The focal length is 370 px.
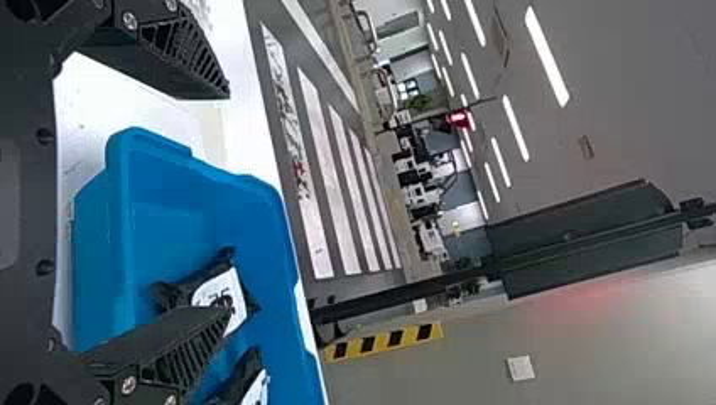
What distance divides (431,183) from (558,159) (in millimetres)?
4162

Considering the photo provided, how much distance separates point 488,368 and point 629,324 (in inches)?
31.39

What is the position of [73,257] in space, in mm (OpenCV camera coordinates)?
(-209, 41, 262)

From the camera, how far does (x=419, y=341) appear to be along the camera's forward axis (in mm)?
2283

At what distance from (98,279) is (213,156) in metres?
0.270

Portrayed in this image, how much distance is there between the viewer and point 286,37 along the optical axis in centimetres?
381.2

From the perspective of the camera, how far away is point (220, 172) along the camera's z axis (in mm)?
369

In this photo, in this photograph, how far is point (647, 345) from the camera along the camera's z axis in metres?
1.959

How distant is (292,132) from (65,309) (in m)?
2.942

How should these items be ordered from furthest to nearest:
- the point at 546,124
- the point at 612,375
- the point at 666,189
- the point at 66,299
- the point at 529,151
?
the point at 529,151
the point at 546,124
the point at 666,189
the point at 612,375
the point at 66,299

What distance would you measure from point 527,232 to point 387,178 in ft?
19.672

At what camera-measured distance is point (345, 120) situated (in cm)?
544.1

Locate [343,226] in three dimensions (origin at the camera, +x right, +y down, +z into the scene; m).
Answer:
(-0.205, 0.265, 3.740)

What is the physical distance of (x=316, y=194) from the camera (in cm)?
320.2

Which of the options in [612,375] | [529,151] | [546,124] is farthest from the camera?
[529,151]

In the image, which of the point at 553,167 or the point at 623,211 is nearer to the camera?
the point at 623,211

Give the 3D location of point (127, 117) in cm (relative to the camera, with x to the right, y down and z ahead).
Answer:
(-23.4, -8.3, 36.0)

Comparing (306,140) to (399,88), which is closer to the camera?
(306,140)

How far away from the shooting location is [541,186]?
5.973m

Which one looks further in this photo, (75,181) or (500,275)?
(500,275)

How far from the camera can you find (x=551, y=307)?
2.110m

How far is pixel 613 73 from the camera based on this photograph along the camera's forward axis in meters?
3.140

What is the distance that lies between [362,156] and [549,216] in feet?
14.824
